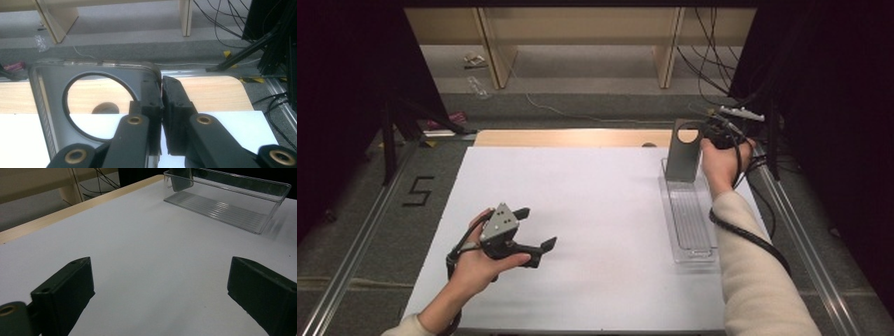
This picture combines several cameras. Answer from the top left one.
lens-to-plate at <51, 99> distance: 0.13 m.
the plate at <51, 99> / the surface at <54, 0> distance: 1.57 m.
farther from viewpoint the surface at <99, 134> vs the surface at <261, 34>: The surface at <261, 34>.
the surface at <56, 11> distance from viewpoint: 1.56 m.
